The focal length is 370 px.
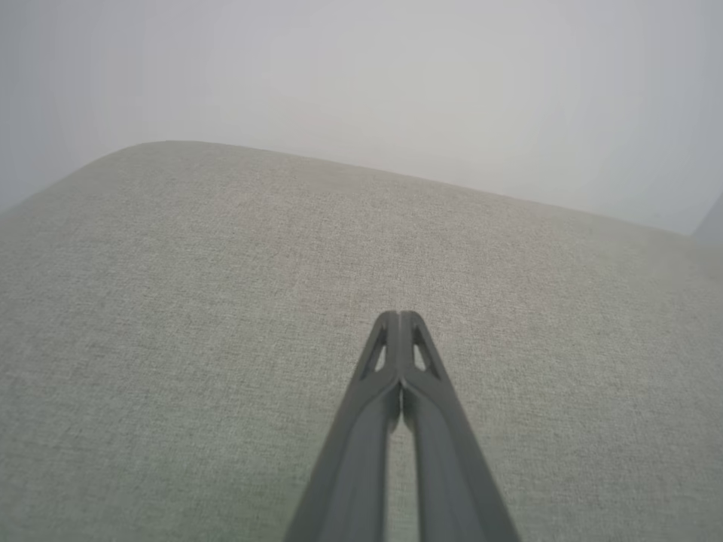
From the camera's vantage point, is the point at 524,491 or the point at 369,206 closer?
the point at 524,491

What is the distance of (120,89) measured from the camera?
2.215ft

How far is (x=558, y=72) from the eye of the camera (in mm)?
567

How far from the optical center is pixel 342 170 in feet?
1.52

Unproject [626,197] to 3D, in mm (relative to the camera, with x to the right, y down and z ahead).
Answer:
(521, -147, 665)

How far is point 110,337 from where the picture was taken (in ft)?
0.74

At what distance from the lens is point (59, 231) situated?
0.31 metres

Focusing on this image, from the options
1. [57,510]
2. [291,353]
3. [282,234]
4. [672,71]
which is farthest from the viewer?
[672,71]

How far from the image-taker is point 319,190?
15.58 inches

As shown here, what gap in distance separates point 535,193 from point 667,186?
0.844 feet

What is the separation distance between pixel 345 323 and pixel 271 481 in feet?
0.34

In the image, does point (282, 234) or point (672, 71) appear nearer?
point (282, 234)

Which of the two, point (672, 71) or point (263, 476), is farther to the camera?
point (672, 71)

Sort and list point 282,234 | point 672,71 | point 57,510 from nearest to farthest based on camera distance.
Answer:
point 57,510 < point 282,234 < point 672,71

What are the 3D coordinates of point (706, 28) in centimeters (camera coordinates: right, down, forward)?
(52.8, -37.8, 49.5)

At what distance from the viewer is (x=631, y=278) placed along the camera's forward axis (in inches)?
12.68

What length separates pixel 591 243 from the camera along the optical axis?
14.58 inches

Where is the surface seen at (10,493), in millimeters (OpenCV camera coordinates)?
(-150, 95, 161)

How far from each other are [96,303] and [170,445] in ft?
0.38

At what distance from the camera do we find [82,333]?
0.23 meters

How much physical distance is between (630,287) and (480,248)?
0.473 feet

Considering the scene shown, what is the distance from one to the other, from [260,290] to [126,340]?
8.1 centimetres

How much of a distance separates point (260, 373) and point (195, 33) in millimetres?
622
